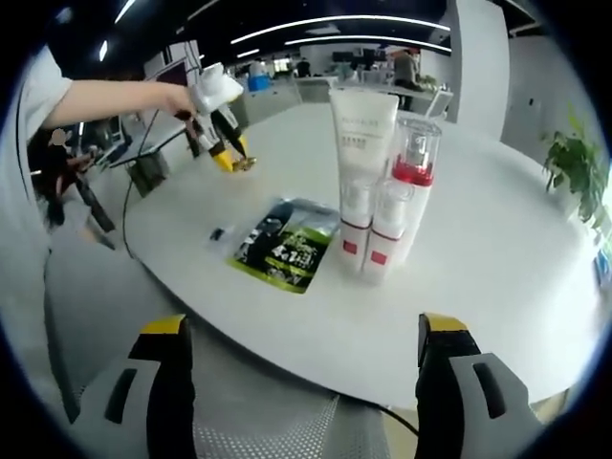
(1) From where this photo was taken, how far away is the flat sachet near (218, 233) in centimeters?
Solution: 31 cm
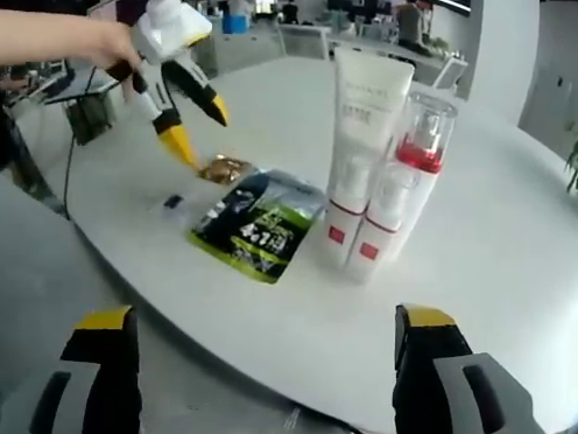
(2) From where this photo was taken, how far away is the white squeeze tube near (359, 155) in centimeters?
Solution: 17 cm
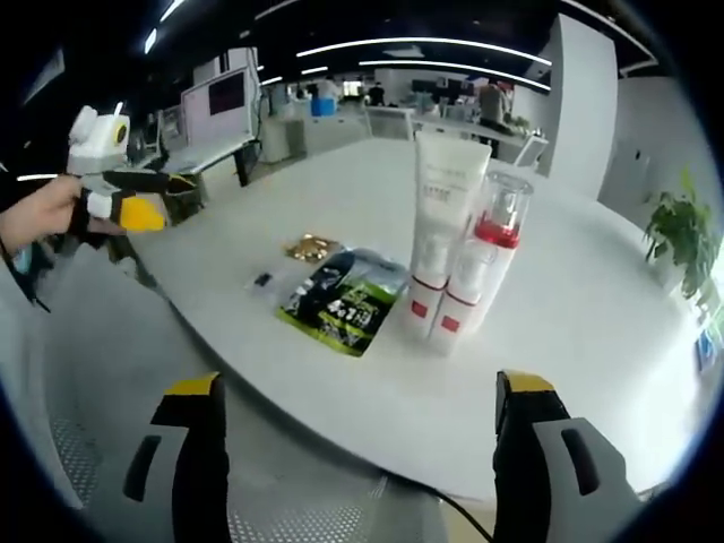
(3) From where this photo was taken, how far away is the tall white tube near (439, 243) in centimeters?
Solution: 17 cm
